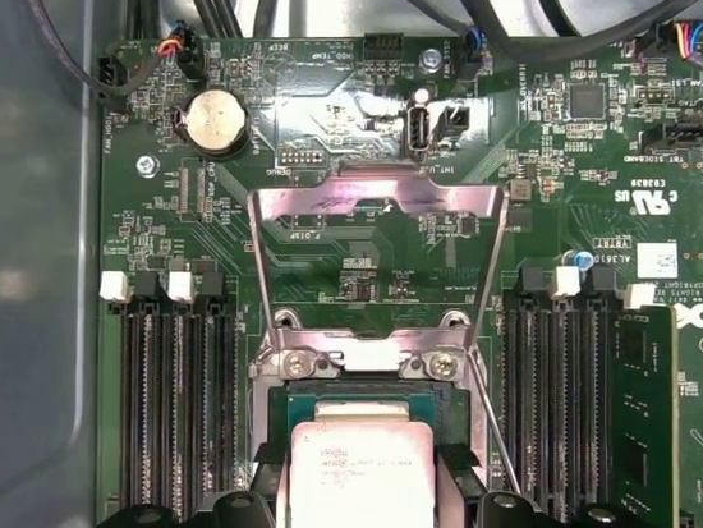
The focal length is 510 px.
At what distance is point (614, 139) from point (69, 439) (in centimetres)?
20.1

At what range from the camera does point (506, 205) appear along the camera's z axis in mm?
168

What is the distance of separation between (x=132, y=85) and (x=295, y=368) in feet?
0.341

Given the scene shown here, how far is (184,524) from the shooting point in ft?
0.322

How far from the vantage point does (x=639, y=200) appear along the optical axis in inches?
6.68

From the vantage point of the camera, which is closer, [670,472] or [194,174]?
[670,472]

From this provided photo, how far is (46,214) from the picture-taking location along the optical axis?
0.143m

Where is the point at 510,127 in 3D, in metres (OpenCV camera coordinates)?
(0.053, -0.046, 0.171)

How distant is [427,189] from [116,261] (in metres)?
0.107

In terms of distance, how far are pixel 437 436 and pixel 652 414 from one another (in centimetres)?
6.1

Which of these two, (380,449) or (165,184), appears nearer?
(380,449)

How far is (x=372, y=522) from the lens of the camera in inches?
5.51

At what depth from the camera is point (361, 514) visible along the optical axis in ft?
0.458

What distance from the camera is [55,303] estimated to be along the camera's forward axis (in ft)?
0.482

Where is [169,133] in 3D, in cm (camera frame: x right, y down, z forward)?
(-6.2, -4.4, 17.0)

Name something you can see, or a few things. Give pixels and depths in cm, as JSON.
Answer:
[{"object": "cpu", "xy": [362, 480], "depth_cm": 13.9}, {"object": "raised bracket", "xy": [368, 184], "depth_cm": 16.7}]

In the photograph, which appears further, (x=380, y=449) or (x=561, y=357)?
(x=561, y=357)

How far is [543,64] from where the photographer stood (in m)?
0.172
